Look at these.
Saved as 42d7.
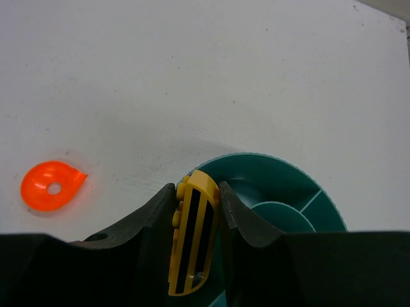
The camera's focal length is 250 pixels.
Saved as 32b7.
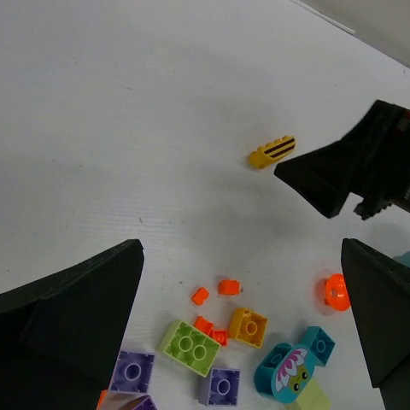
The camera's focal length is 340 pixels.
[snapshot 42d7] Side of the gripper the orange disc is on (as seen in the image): left
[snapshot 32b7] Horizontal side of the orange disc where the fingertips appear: left
